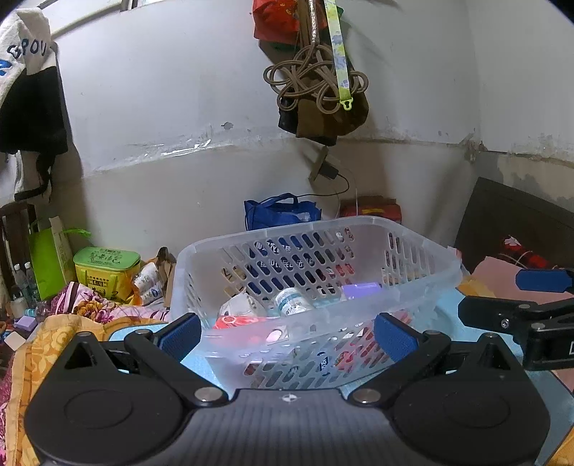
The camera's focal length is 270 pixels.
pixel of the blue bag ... (281,211)
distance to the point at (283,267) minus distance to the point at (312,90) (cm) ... -27.0
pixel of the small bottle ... (292,301)
